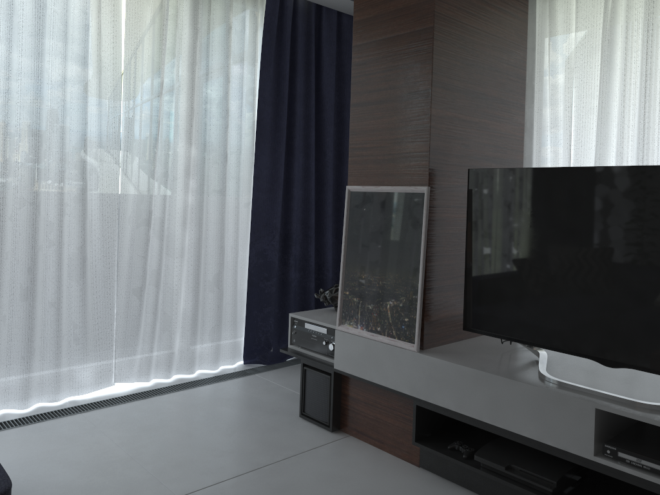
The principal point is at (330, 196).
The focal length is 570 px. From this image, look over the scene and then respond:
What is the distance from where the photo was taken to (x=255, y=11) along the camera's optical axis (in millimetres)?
3812

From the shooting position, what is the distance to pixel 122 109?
128 inches

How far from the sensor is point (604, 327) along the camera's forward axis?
2.04 m

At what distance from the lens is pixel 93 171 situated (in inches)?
124

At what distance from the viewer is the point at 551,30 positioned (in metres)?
3.61

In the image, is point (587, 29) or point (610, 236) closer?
point (610, 236)

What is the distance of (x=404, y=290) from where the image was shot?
2.49m

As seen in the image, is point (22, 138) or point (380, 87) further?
point (22, 138)

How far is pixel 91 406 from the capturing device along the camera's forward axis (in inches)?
119

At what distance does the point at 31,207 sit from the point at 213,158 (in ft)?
3.71

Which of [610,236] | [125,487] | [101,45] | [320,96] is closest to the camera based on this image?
[610,236]

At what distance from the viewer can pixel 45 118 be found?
118 inches

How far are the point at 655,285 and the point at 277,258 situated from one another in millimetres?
2514

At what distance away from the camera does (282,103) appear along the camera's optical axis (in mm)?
3957

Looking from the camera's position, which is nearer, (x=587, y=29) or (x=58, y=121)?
(x=58, y=121)

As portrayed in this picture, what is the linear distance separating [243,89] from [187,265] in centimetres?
122

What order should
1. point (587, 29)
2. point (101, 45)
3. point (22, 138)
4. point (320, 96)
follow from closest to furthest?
1. point (22, 138)
2. point (101, 45)
3. point (587, 29)
4. point (320, 96)

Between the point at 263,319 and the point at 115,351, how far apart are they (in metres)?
1.02

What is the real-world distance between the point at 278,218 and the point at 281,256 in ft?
0.99

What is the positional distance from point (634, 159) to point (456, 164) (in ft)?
4.52

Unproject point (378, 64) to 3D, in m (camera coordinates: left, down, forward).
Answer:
(-0.23, -0.62, 2.68)

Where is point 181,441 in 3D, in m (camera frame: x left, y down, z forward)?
(0.68, 1.13, 2.62)

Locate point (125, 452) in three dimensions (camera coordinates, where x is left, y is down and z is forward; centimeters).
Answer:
(90, 112, 250)
